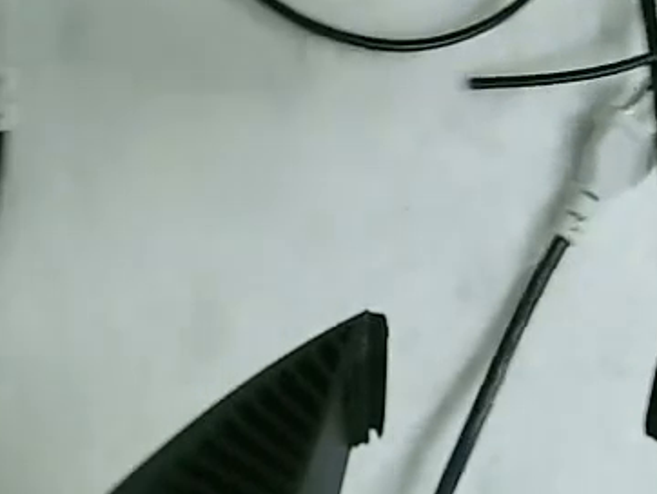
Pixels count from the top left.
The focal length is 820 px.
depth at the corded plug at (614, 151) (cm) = 22.7
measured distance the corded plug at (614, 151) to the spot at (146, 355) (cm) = 13.8
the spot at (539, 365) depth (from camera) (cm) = 23.2
